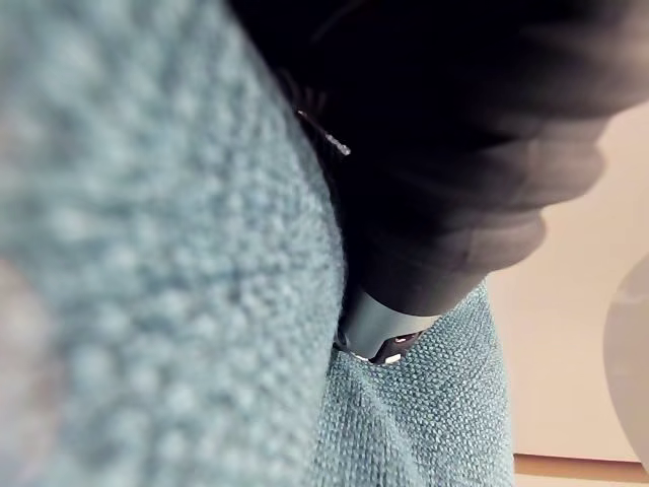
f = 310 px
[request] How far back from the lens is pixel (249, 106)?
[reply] 6.1 cm
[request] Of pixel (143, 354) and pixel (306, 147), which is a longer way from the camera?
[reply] Pixel (306, 147)
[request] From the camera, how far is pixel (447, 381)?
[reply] 10.4 cm
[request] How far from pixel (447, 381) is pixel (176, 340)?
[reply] 8.9 cm
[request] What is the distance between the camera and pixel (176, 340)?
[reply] 5.2 cm
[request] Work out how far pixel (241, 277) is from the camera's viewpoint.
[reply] 6.2 cm
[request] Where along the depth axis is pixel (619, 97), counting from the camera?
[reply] 5.2 cm
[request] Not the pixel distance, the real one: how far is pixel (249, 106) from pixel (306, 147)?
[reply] 1.7 cm
